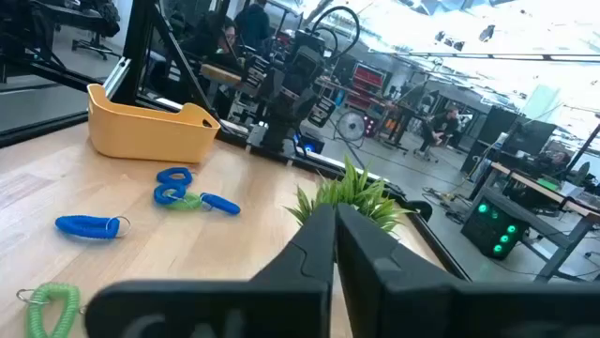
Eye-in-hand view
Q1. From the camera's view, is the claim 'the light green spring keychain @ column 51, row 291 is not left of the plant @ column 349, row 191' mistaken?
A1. yes

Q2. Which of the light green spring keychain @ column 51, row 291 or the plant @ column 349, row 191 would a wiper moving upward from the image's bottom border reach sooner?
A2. the light green spring keychain

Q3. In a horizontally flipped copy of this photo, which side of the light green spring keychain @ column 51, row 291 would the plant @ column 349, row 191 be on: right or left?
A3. left

